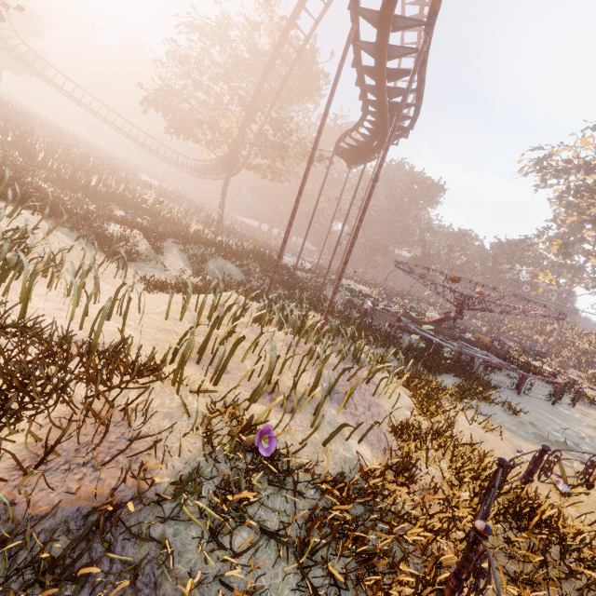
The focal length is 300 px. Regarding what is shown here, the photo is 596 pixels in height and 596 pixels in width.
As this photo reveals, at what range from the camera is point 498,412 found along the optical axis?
1009 centimetres

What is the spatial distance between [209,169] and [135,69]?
2743 inches

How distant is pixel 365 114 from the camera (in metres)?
13.1

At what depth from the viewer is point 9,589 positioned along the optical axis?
5.88 ft

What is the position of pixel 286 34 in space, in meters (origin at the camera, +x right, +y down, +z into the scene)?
(-0.73, -16.41, 18.59)

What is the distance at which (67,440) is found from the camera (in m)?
2.70

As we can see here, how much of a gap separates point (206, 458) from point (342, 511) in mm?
1963

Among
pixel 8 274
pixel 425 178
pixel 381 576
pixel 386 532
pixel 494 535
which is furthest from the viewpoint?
pixel 425 178

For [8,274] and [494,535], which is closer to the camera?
[494,535]

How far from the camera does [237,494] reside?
10.5 feet

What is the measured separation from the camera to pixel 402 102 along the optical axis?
8469 millimetres

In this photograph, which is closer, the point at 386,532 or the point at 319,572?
the point at 319,572

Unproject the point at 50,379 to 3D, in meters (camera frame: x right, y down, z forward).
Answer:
(-2.71, 0.89, 3.27)

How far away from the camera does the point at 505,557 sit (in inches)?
175

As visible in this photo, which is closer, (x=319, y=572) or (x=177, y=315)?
(x=319, y=572)

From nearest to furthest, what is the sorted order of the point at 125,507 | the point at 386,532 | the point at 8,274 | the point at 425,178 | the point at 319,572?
the point at 125,507 → the point at 319,572 → the point at 386,532 → the point at 8,274 → the point at 425,178

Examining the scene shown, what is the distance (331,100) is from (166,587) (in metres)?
10.7

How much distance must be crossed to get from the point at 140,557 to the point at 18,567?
0.79 meters

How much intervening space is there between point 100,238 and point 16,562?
12.2m

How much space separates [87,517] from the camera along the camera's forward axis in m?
2.24

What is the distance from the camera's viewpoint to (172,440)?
3.23 meters

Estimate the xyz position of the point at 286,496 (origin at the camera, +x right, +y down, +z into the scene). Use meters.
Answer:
(-0.14, 2.44, 3.65)

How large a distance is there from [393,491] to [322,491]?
1.10 meters
